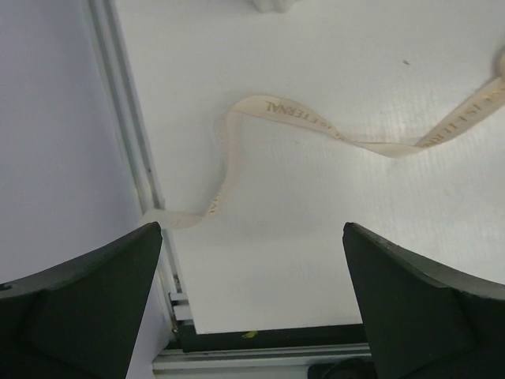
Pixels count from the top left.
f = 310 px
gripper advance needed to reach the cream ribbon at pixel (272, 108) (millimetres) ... 200
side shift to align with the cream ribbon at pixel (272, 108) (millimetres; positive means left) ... -21
